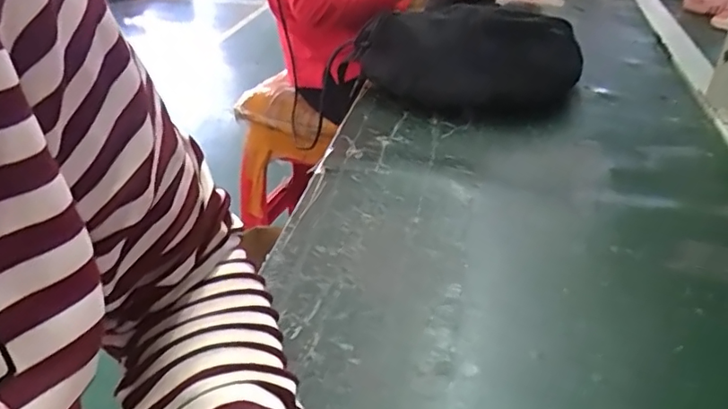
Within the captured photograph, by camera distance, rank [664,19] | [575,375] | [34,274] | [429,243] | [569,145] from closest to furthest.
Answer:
[34,274], [575,375], [429,243], [569,145], [664,19]

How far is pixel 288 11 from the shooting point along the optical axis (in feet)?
2.953

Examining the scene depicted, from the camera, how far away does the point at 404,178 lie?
0.506 m

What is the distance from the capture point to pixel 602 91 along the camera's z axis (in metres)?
0.641

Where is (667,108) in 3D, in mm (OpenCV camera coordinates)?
(339, -107, 622)

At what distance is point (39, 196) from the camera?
15.8cm

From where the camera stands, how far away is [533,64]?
0.589 m

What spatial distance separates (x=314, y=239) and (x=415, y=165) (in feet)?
0.442

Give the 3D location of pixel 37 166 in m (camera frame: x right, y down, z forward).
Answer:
(-0.089, -0.010, 0.155)

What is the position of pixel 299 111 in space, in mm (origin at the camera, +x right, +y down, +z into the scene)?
(-118, -168, 1024)

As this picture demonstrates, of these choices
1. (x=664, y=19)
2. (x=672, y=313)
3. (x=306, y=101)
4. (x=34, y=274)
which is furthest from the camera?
(x=306, y=101)

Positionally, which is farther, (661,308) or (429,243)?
(429,243)

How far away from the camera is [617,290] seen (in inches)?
15.52

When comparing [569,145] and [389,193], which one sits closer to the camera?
[389,193]

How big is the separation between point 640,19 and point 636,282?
24.31 inches

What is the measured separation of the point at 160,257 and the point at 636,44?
0.744m

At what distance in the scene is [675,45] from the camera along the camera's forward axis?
0.785 m

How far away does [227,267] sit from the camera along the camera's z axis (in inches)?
11.70

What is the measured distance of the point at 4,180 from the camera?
151mm

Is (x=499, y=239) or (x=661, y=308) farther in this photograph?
(x=499, y=239)

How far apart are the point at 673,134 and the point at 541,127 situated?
0.441 feet

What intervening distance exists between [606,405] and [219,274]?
22.7cm

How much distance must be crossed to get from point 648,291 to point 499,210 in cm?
13.2
